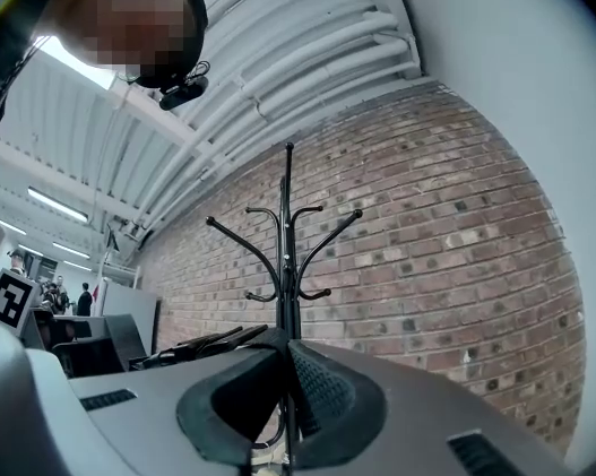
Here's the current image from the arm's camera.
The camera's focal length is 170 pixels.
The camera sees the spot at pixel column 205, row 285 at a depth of 39.9 inches.
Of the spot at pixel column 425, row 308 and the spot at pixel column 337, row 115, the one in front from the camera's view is the spot at pixel column 425, row 308.
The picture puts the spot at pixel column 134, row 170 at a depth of 61.0 inches.
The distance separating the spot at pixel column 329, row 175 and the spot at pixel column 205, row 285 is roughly 39.8 inches.
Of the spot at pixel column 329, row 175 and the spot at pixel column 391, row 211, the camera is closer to the spot at pixel column 391, row 211.
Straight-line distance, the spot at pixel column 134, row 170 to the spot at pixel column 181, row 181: 39.2 inches.
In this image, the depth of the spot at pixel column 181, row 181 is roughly 55.1 inches.
